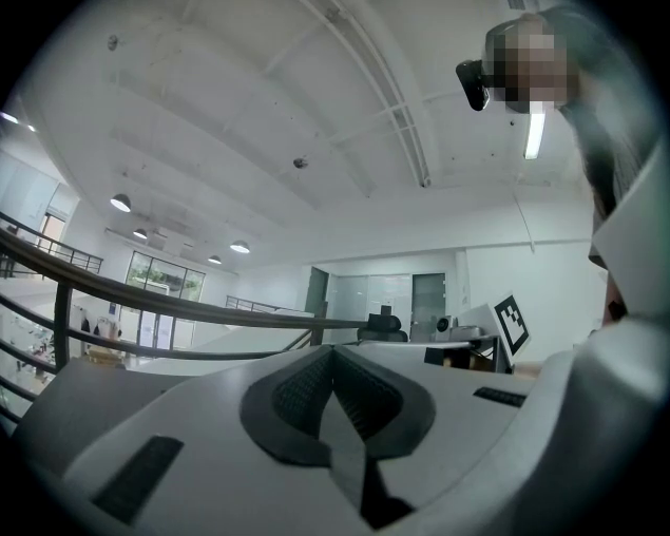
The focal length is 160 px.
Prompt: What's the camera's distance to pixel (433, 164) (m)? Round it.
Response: I'd estimate 1.97 m.

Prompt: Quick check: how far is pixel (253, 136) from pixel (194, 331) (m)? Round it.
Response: About 5.75 m.

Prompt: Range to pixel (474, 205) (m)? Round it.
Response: The depth is 1.92 m.

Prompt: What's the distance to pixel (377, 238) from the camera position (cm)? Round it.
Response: Roughly 275 cm from the viewpoint.

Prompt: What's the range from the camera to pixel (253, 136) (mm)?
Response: Pixel (253, 136) sits about 2011 mm away.

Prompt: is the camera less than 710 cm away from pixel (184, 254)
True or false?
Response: true

